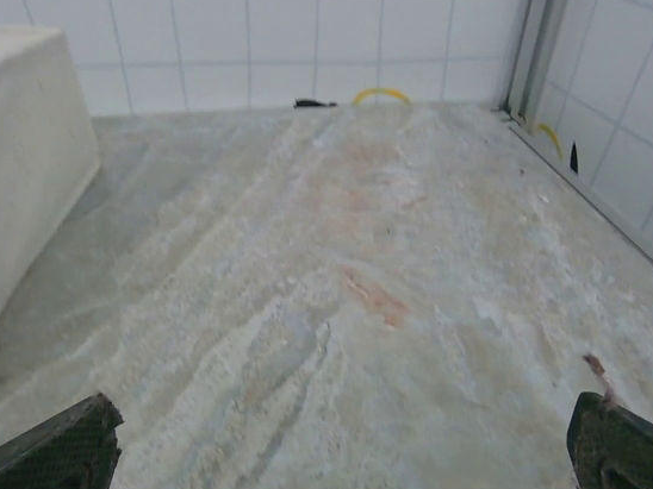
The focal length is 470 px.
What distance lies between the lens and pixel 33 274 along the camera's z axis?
28.1 cm

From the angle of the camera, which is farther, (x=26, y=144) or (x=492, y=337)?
(x=26, y=144)

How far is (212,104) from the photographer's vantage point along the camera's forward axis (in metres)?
0.536

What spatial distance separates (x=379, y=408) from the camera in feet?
0.685

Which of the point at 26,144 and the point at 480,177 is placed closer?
the point at 26,144

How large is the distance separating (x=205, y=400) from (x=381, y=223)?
0.172m

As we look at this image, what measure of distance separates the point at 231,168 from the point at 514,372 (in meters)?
0.270

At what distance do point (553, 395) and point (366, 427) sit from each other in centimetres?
9.0

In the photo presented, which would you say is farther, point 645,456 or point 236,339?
point 236,339

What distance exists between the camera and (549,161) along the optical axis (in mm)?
443

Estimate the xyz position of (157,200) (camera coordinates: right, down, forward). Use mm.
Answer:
(-126, -33, 350)

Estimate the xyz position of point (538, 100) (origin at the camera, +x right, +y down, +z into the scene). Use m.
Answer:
(0.248, -0.169, 0.542)

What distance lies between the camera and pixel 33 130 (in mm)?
289

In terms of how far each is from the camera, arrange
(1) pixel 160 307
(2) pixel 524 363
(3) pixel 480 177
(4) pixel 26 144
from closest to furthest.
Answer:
(2) pixel 524 363, (1) pixel 160 307, (4) pixel 26 144, (3) pixel 480 177

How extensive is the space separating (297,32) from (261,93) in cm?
7.7

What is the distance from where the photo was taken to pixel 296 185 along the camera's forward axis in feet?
1.213

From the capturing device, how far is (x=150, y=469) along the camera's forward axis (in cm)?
18.6

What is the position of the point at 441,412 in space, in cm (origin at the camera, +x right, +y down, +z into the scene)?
(5.2, 7.5, 20.7)

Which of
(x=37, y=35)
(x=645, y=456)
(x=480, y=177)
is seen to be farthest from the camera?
(x=480, y=177)

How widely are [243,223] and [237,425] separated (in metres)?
0.157

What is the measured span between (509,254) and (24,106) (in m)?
0.312

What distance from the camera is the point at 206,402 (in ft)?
0.692

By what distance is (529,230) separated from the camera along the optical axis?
0.321 metres
